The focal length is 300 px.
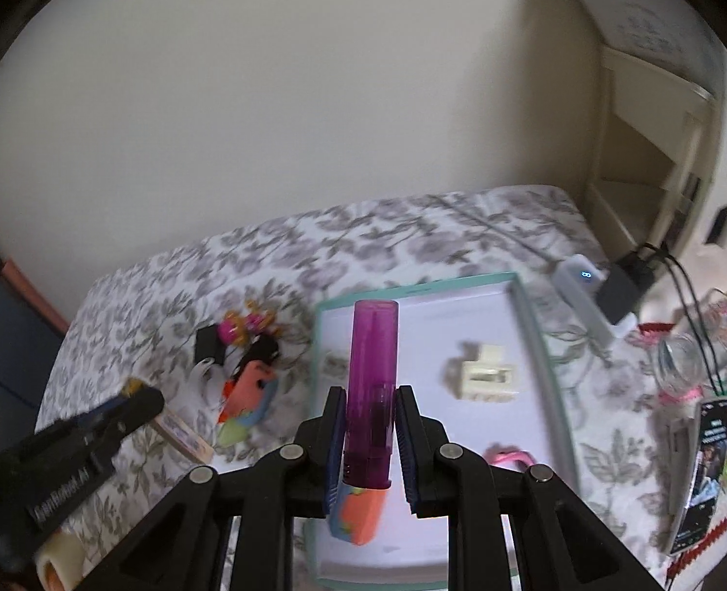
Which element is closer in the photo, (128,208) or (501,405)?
(501,405)

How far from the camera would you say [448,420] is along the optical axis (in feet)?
0.83

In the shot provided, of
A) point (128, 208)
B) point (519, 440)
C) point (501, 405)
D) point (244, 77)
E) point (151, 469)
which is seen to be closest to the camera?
point (519, 440)

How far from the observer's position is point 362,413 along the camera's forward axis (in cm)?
11.6

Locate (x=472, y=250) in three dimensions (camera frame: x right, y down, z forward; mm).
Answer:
(145, -62, 379)

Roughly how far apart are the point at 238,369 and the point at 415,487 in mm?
290

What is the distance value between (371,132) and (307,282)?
259mm

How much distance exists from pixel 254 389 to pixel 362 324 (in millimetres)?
225

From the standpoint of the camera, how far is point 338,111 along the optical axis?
1.319 feet

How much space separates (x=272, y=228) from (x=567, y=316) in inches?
19.10

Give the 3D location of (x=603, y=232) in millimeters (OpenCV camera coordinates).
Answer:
(423, -121, 396)

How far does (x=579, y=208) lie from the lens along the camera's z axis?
472mm

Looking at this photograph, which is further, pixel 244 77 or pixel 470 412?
pixel 244 77

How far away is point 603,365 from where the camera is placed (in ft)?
0.79

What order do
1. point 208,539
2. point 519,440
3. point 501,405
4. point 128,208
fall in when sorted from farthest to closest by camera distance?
point 128,208, point 501,405, point 519,440, point 208,539

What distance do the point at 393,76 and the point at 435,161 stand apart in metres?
0.16

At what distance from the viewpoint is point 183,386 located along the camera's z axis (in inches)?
13.84

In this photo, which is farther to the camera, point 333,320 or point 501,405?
point 333,320

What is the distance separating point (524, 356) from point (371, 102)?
1.332ft

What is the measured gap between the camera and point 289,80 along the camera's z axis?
36.1 centimetres

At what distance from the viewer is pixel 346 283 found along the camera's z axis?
39.3 cm

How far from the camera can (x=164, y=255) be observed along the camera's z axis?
60.1 cm

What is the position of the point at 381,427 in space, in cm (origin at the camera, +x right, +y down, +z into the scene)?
(0.8, 5.4, 11.5)
